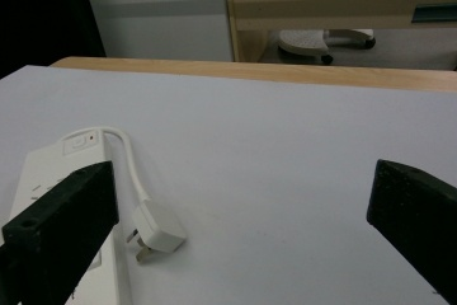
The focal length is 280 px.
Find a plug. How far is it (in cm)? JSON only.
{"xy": [159, 230], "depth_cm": 18.9}
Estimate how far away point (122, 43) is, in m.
1.599
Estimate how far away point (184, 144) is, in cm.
31.4
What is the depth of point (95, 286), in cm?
17.6
